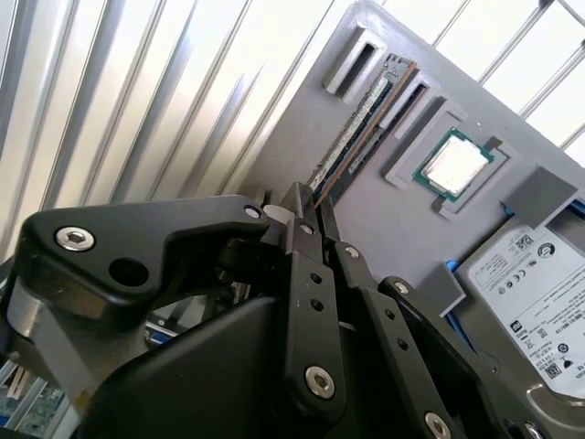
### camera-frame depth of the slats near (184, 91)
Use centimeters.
21.7

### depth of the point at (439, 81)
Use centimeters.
21.0

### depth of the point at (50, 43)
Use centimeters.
20.4

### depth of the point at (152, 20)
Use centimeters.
19.9

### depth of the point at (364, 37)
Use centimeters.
17.8

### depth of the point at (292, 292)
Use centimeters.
8.3

